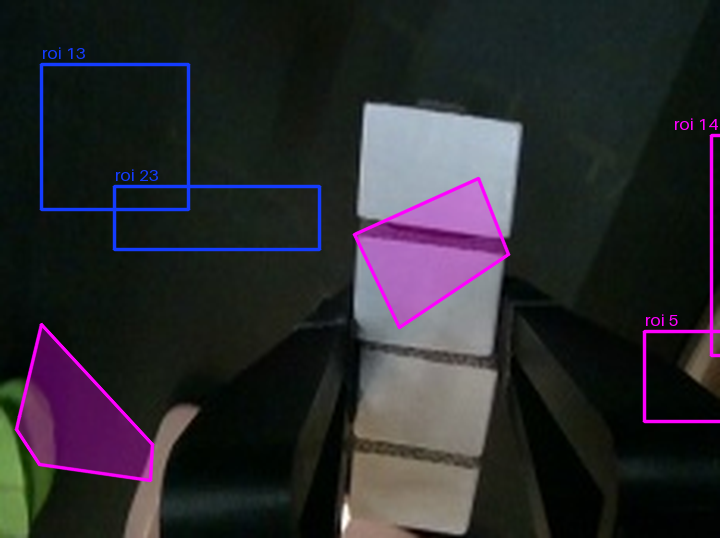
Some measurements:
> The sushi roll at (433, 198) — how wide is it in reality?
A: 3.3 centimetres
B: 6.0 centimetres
A
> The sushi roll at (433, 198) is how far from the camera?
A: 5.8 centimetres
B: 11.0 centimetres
B
